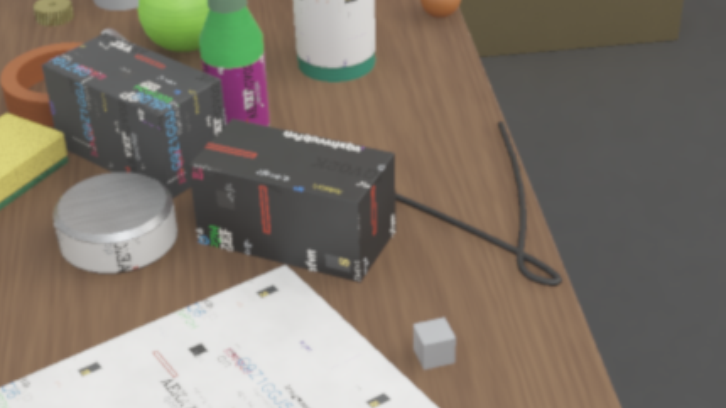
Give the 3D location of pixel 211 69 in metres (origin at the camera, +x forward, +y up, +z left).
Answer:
(0.986, 0.102, 0.116)

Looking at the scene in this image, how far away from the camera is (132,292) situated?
34.93 inches

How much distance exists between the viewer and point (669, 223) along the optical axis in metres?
2.213

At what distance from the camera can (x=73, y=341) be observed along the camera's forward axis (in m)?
0.846

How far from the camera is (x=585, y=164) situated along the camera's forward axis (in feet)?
7.776

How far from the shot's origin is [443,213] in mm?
945

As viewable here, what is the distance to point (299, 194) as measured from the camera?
2.838 feet

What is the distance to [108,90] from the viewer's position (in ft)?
3.164

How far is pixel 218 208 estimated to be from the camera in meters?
0.903

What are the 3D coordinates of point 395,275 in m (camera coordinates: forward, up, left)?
(0.894, -0.050, -0.023)

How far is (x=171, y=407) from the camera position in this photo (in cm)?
79.2

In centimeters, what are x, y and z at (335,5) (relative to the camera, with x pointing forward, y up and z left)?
(107.5, 16.4, 2.3)
